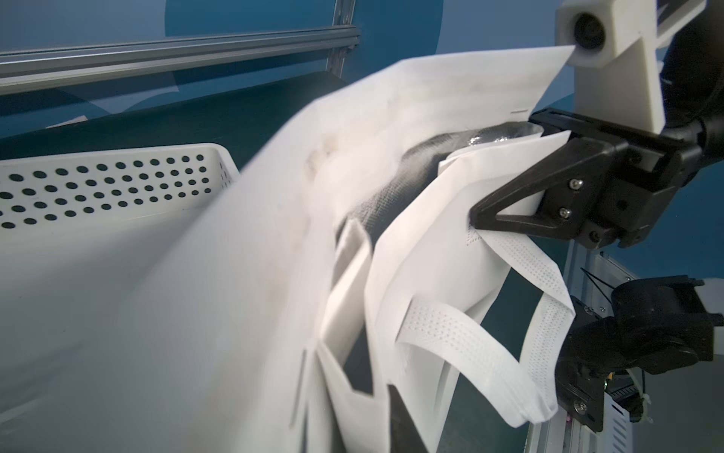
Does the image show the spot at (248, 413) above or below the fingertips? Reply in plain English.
In the image, the spot at (248, 413) is below the fingertips.

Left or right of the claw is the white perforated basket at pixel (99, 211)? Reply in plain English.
With respect to the fingers, the white perforated basket at pixel (99, 211) is located on the left.

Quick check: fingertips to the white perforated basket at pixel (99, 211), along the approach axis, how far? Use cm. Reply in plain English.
Only counting the approach direction, the white perforated basket at pixel (99, 211) is forward of the fingertip plane by 19.7cm.

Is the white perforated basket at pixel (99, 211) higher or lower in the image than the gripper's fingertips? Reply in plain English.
The white perforated basket at pixel (99, 211) is higher in the image.

